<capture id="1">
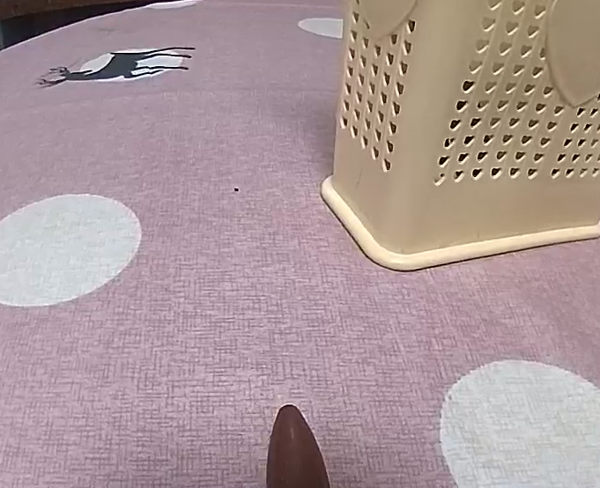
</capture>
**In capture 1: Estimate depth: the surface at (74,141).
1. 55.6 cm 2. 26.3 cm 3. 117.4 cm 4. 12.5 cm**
2

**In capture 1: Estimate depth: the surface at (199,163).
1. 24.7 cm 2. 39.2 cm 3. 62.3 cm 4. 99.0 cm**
1

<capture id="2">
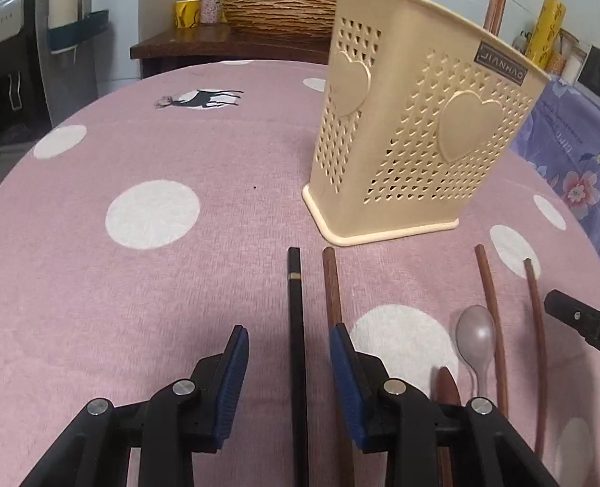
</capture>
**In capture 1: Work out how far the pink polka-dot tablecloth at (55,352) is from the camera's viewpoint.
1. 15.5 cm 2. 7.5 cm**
1

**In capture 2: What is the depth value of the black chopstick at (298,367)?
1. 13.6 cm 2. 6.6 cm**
1

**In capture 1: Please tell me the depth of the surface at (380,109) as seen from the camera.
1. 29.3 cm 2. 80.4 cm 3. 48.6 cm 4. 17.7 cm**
4

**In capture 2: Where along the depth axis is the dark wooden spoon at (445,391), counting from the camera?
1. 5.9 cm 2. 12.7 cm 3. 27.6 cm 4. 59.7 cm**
2

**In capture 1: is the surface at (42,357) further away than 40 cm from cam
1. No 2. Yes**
1

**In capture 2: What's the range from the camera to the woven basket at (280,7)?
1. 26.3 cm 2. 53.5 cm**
2

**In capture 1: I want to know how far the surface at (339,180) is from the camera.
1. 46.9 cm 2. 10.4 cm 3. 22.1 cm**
3

